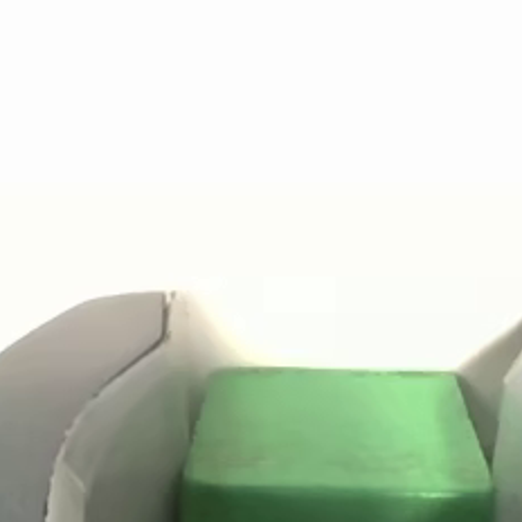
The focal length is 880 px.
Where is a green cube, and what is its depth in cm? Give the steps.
Position in the image: (394, 496)
Edges: (182, 513), (490, 498)
Span in the image = sqrt((490 - 182)^2 + (513 - 498)^2) = 308 px
Physical span ≈ 3.8 cm
Distance from the camera = focal length * physical span / span in the image = 880 * 3.8 / 308 = 10.9 cm
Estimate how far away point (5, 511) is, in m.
0.082
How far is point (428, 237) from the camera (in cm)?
13.7
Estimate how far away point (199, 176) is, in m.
0.138
